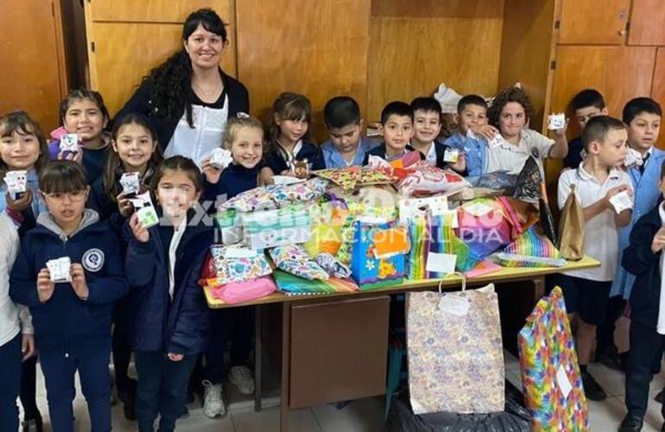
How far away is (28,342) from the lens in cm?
235

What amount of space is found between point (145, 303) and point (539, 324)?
1487mm

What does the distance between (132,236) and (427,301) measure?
110cm

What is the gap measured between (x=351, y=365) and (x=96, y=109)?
1474mm

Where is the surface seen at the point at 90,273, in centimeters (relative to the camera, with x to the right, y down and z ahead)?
(-84, 20, 227)

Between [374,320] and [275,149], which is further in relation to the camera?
[275,149]

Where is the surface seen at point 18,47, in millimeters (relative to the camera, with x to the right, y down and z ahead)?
(-1491, -802, 3121)

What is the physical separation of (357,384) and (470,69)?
2.21 metres

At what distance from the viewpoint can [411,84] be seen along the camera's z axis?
3885mm

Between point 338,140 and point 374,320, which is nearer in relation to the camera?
point 374,320

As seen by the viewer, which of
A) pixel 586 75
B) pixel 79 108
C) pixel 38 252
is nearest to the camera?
pixel 38 252

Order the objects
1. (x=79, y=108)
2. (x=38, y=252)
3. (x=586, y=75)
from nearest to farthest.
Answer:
(x=38, y=252) → (x=79, y=108) → (x=586, y=75)

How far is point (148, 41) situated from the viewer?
2979 millimetres

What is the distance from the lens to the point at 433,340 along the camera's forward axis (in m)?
2.49

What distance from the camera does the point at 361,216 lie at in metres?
2.39

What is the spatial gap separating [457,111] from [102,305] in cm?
216

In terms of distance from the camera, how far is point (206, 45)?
9.25 ft

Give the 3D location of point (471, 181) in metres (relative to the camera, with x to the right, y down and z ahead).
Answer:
(0.59, -0.15, 2.79)

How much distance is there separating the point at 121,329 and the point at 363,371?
3.16ft

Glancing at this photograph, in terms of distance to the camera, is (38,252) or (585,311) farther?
(585,311)

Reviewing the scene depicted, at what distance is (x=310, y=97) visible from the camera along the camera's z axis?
3.26 metres

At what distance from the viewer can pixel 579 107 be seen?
3.50 m

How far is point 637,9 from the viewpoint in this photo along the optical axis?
140 inches
